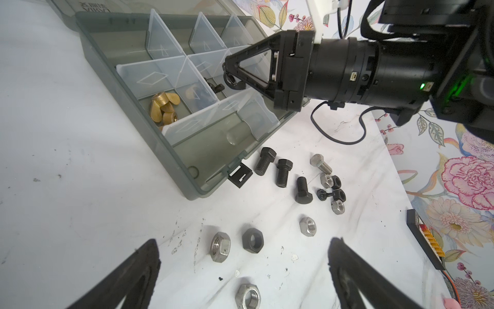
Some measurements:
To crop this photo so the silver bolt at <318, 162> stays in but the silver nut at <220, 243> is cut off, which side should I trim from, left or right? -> left
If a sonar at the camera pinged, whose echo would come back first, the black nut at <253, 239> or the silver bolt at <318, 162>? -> the black nut
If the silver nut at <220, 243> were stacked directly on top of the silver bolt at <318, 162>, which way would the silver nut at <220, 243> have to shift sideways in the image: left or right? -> right
